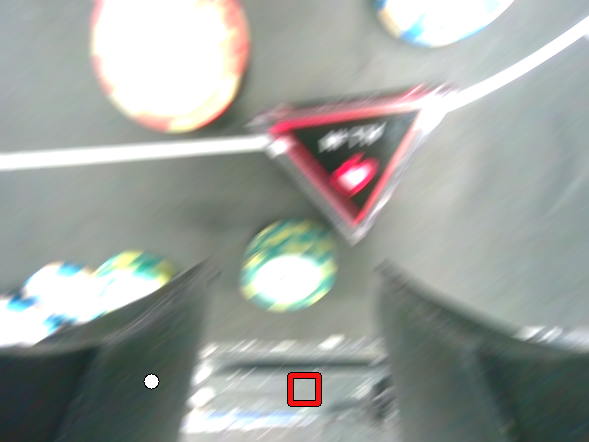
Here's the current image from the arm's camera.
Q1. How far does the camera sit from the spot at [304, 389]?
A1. Around 26.4 centimetres.

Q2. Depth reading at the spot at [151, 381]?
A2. Looks like 8.8 centimetres.

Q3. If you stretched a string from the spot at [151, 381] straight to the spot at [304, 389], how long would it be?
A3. Estimated: 20.0 centimetres.

